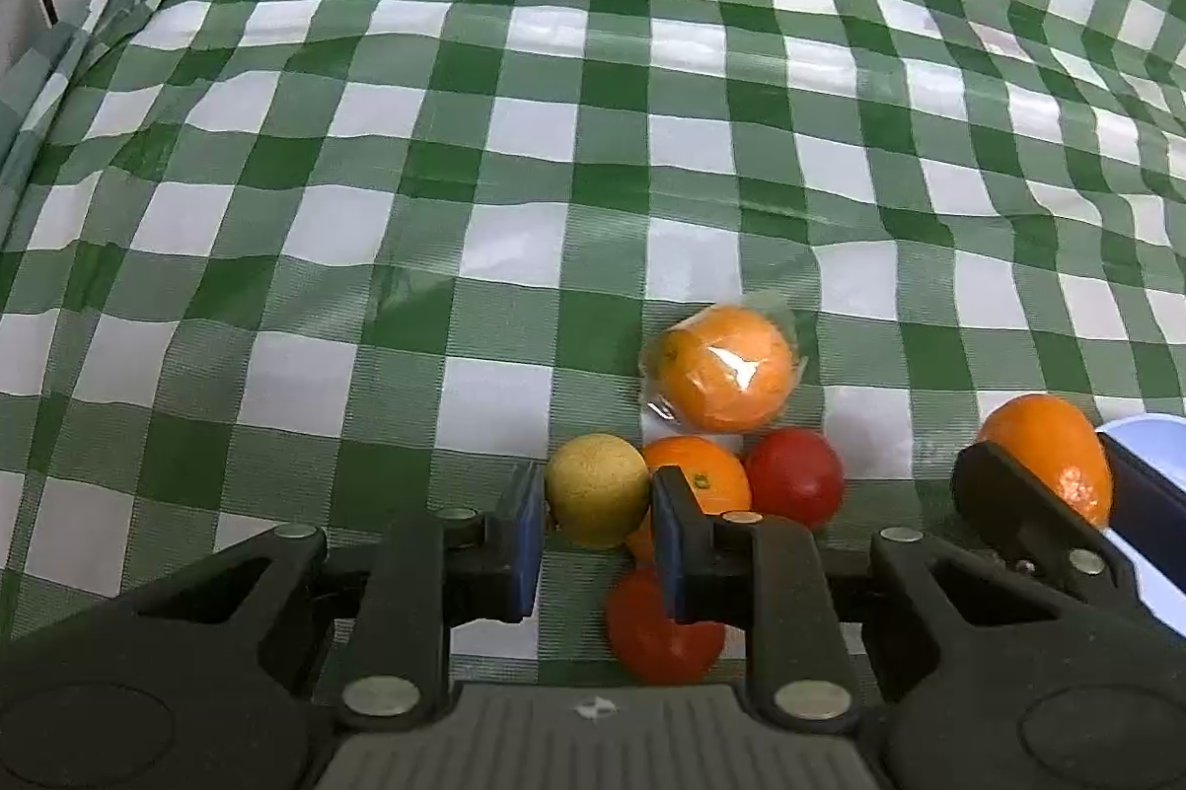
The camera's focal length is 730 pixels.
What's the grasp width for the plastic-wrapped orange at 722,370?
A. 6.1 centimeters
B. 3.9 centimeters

B

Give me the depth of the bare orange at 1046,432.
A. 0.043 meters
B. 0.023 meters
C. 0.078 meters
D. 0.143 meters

D

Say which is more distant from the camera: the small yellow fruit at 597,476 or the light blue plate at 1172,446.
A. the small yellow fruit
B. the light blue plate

B

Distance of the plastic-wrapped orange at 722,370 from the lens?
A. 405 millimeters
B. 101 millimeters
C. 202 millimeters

C

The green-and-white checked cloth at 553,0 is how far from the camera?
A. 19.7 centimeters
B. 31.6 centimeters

B

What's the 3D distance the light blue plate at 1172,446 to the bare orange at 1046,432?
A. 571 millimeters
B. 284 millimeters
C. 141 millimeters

C

